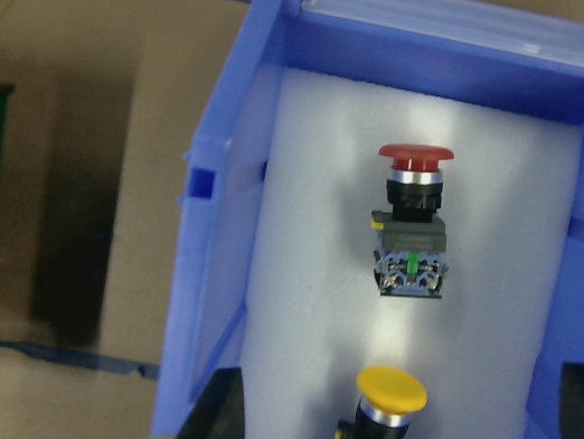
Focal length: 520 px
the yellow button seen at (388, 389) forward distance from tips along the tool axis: 11.0 centimeters
